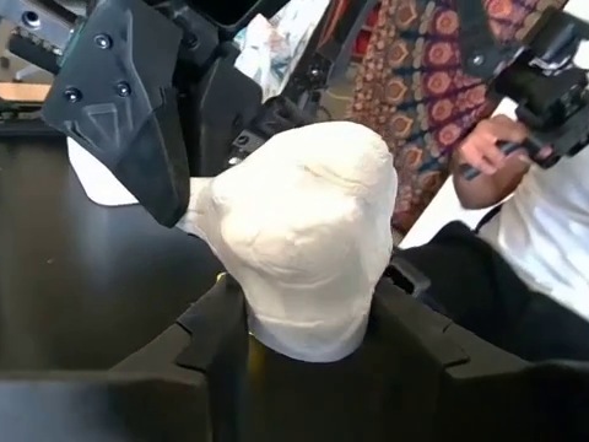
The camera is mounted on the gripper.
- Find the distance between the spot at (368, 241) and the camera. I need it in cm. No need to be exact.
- 9 cm
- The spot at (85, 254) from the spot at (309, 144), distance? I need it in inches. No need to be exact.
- 14 in
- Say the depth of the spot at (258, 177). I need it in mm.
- 88 mm
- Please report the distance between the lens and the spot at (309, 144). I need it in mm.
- 88 mm
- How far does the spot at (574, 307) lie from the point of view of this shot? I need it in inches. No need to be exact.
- 22 in
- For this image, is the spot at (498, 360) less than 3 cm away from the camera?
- no
